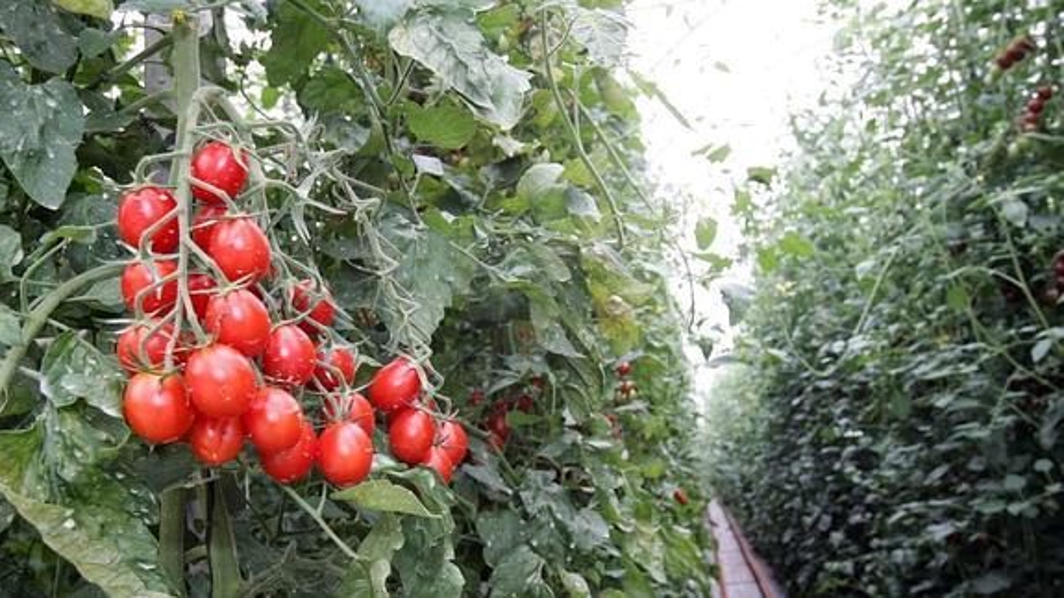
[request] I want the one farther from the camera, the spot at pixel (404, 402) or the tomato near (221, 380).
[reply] The more distant is the spot at pixel (404, 402).
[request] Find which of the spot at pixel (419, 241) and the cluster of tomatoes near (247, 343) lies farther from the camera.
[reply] The spot at pixel (419, 241) is further.
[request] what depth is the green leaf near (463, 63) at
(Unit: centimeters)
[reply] 73.9 centimetres from the camera.
